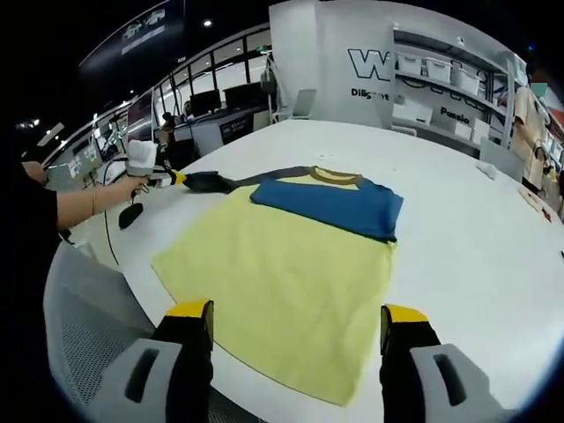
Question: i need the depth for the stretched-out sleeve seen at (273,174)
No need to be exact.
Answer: 45 centimeters from the camera.

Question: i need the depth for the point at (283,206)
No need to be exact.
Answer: 35 centimeters from the camera.

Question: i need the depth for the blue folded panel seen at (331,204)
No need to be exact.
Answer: 35 centimeters from the camera.

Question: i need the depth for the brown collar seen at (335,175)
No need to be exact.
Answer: 44 centimeters from the camera.

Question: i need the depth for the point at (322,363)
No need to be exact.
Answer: 15 centimeters from the camera.

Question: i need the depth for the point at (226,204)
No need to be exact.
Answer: 38 centimeters from the camera.

